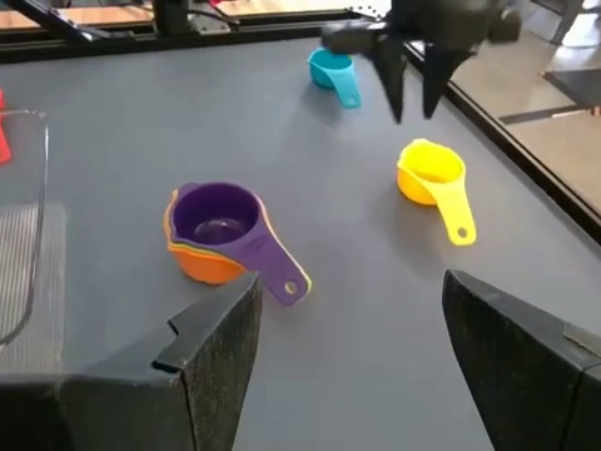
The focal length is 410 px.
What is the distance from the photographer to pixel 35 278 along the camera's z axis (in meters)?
0.37

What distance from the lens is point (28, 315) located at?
1.122ft

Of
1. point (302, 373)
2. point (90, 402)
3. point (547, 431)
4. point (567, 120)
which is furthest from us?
point (567, 120)

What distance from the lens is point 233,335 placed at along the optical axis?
8.1cm

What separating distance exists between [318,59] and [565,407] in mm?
609

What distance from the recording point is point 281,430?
0.29 metres

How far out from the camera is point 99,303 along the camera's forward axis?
35.2cm

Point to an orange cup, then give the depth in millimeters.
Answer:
(204, 262), 340 millimeters

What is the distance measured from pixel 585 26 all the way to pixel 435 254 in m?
3.57

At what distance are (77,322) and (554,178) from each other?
1.696 feet

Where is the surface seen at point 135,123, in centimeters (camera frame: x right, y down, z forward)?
(-20.5, -12.8, 52.3)

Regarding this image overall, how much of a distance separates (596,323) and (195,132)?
480 millimetres

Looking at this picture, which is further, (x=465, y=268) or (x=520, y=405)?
(x=465, y=268)

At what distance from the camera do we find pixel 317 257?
0.40 m

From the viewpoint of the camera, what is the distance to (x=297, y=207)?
43.8cm

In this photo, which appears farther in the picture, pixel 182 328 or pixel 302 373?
pixel 302 373

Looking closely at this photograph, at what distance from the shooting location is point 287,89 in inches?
23.43

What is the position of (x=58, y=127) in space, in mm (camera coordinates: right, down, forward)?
(-293, -119, 511)
